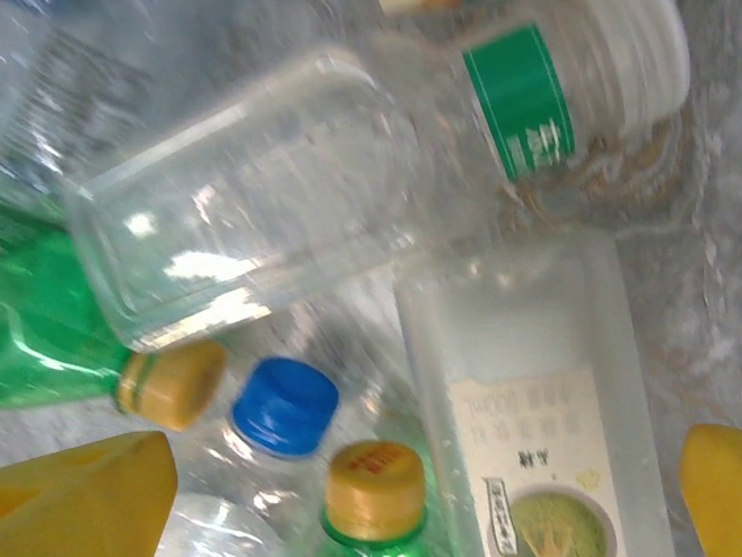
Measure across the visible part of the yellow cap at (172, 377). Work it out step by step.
True size ≈ 2.8 cm
Edges: (129, 360), (213, 394)
Size in the image = √((213 - 129)² + (394 - 360)²) = 91 px
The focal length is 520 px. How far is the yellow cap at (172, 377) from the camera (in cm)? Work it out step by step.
Depth = focal length · true size / size in the image = 520 · 2.8 / 91 = 16.0 cm
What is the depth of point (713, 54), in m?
0.15
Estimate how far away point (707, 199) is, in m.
0.16
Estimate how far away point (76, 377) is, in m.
0.16
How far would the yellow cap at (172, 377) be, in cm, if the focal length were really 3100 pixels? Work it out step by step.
Depth = focal length · true size / size in the image = 3100 · 2.8 / 91 = 95.4 cm
